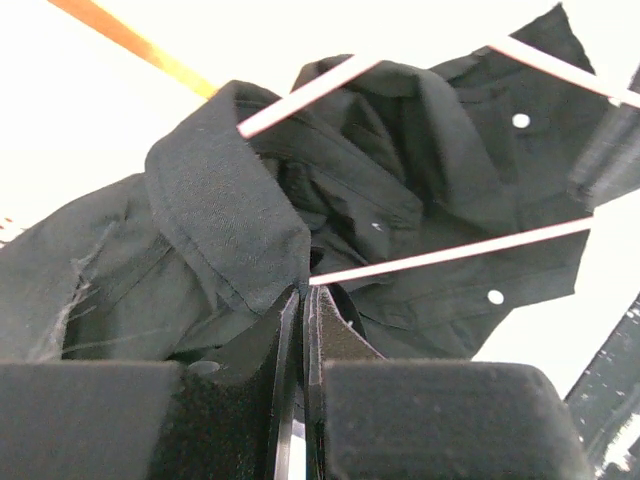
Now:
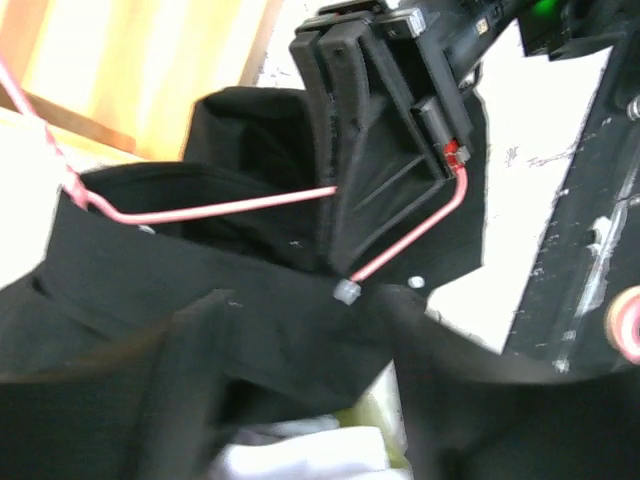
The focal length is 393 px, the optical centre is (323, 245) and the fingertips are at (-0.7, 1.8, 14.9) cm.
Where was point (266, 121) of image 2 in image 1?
[374, 98]
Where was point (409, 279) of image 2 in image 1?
[489, 292]
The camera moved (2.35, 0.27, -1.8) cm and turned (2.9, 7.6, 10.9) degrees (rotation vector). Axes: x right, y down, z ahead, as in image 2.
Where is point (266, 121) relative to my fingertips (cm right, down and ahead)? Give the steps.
Same point in image 1: (374, 98)
Lens distortion: small
With the camera's turn undone = (374, 98) rotated by (-2.9, -7.6, -10.9) degrees = (295, 119)
Parallax in x = 295 - 266 = 29 px
Pixels from centre = 295 - 323 = -28 px
Depth = (focal length * move right - pixels from centre * move ahead) / parallax = (393 * 2.35 - (-28) * (-1.8)) / 29 = (923.55 - 50.4) / 29 = 873.15 / 29 = 30.1 cm
Right of the camera = (x - centre x) * depth / focal length = (266 - 323) * 30.1 / 393 = -4.4 cm
Down from the camera = (y - centre y) * depth / focal length = (121 - 245) * 30.1 / 393 = -9.5 cm
From the fingertips = (right, down, depth) - fingertips = (-4.4, -9.5, 30.1) - (-0.7, 1.8, 14.9) = (-3.7, -11.3, 15.2) cm
Between the fingers? no
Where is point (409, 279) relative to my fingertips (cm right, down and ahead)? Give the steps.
Same point in image 1: (489, 292)
Lens distortion: small
With the camera's turn undone = (489, 292) rotated by (-2.9, -7.6, -10.9) degrees = (439, 283)
Parallax in x = 439 - 409 = 30 px
Pixels from centre = 439 - 323 = 116 px
Depth = (focal length * move right - pixels from centre * move ahead) / parallax = (393 * 2.35 - 116 * (-1.8)) / 30 = (923.55 - (-208.8)) / 30 = 1132.35 / 30 = 37.7 cm
Right of the camera = (x - centre x) * depth / focal length = (409 - 323) * 37.7 / 393 = 8.2 cm
Down from the camera = (y - centre y) * depth / focal length = (279 - 245) * 37.7 / 393 = 3.3 cm
From the fingertips = (right, down, depth) - fingertips = (8.2, 3.3, 37.7) - (-0.7, 1.8, 14.9) = (8.9, 1.5, 22.8) cm
Between the fingers? no
